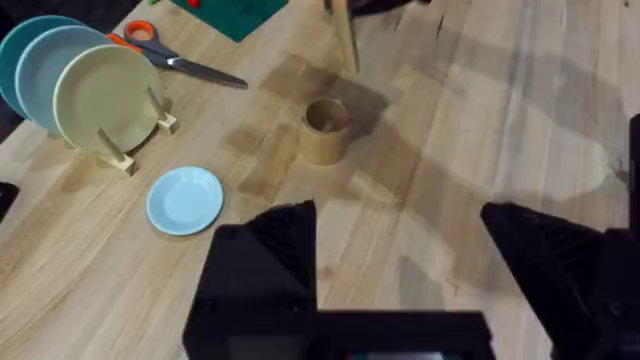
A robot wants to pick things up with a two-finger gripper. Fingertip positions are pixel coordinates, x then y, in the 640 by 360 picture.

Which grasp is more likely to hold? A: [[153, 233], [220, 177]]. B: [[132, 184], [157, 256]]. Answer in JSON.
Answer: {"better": "A", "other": "slips"}

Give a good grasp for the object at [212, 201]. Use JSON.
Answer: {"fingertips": [[148, 225], [224, 180]]}

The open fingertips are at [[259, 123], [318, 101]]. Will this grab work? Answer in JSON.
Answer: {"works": false, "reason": "slips"}

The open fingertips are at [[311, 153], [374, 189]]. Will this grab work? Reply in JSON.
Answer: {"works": false, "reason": "finger_hits_object"}

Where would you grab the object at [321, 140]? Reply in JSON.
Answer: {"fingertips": [[291, 128], [358, 137]]}

